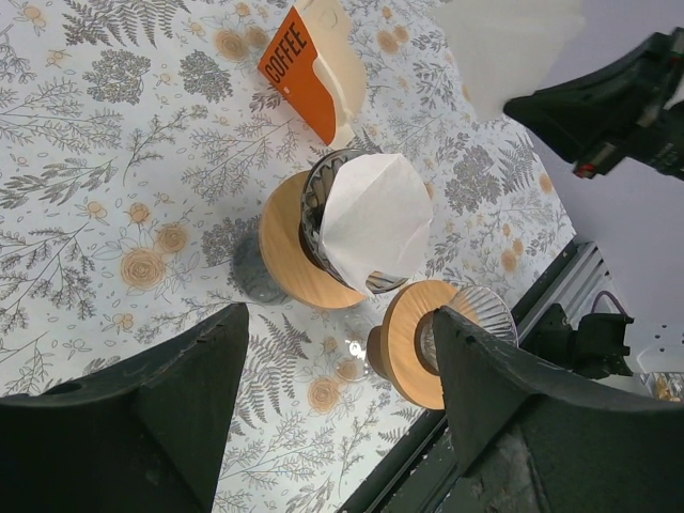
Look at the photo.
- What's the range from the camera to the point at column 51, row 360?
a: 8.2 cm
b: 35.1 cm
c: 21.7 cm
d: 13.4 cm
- b: 35.1 cm
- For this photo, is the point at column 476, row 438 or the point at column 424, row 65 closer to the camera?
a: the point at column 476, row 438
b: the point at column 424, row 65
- a: the point at column 476, row 438
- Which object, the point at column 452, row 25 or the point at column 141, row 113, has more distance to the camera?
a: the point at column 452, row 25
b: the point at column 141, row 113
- b: the point at column 141, row 113
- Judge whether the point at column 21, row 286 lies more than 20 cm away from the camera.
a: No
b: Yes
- b: Yes
